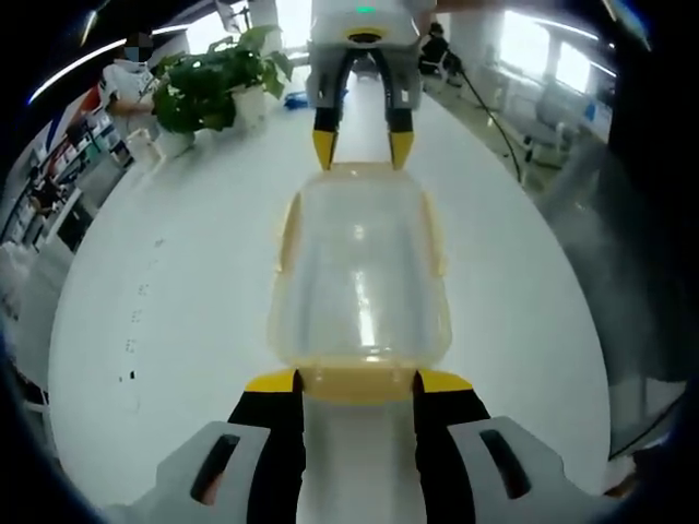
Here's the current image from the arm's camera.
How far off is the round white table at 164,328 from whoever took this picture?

7.6 in

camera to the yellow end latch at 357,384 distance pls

4.3 in

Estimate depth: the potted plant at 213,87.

12.1 in

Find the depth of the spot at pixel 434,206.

10.7 in

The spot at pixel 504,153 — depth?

66.1 in

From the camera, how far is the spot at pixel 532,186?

54.9 in

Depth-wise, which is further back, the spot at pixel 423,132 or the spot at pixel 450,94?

the spot at pixel 450,94

